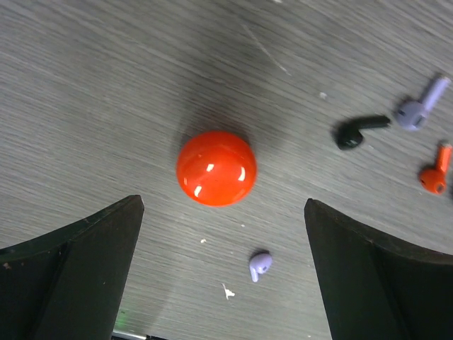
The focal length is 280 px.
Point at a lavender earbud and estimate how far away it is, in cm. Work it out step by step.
Location: (260, 263)
Opposite edges: (251, 258), (266, 272)
Size in pixels = sqrt((266 - 251)^2 + (272 - 258)^2) = 21 px
Actual size: about 1.5 cm
Distance = focal length * actual size / size in pixels = 280 * 1.5 / 21 = 20.0 cm
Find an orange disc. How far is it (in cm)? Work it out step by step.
Location: (216, 166)
Opposite edges: (176, 168), (256, 168)
Size in pixels = 256 - 176 = 80 px
Actual size: about 4.7 cm
Distance = focal length * actual size / size in pixels = 280 * 4.7 / 80 = 16.4 cm
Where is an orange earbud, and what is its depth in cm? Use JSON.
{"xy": [433, 180], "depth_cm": 17.6}
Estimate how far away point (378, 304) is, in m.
0.078
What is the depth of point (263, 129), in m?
0.168
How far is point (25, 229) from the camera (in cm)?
21.0
